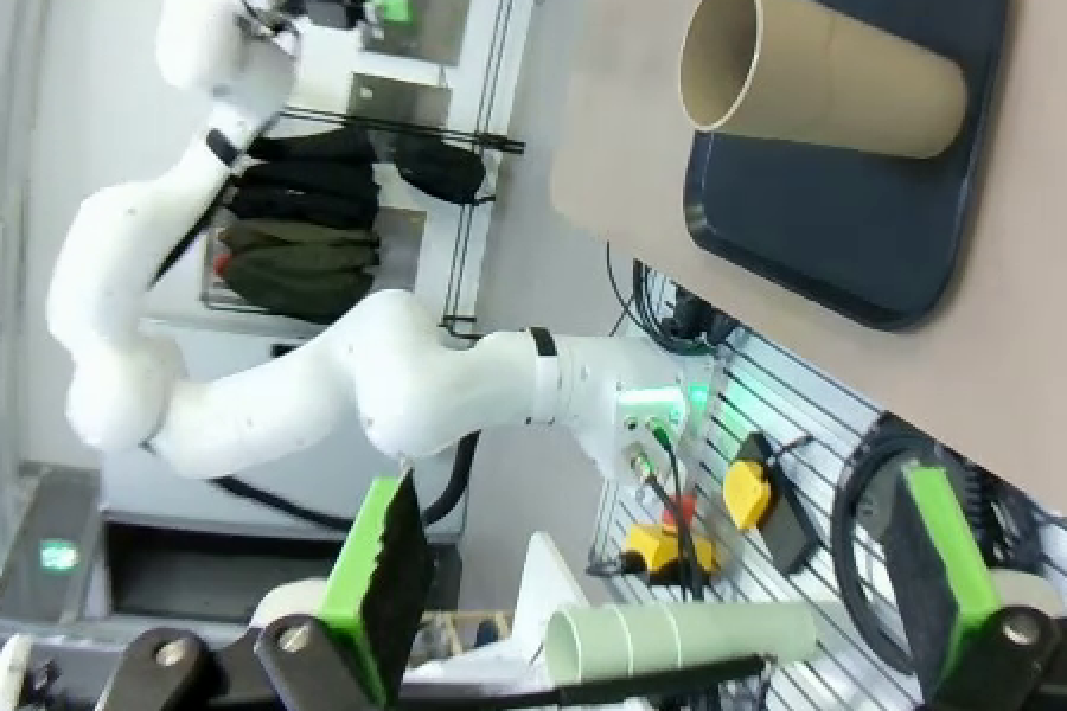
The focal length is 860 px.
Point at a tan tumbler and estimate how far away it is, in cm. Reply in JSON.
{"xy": [776, 65], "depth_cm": 41.4}
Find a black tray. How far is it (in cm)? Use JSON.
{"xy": [854, 231], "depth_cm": 57.3}
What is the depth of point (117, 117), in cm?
371.0
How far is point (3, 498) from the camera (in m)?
3.579
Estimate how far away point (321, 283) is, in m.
3.857
